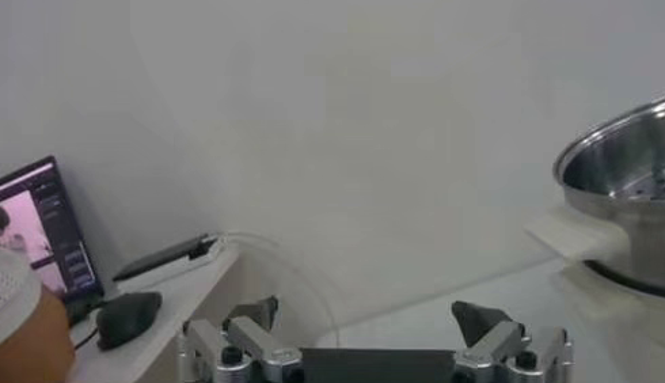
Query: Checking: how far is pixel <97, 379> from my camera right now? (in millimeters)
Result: About 429 mm.
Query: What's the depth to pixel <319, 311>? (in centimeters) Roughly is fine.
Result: About 77 cm.
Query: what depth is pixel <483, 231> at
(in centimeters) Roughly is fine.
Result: About 69 cm.
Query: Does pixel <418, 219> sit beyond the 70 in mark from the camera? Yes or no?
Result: No.
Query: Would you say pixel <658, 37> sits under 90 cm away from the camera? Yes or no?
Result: Yes.
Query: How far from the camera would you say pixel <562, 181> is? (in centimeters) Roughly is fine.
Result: About 38 cm.
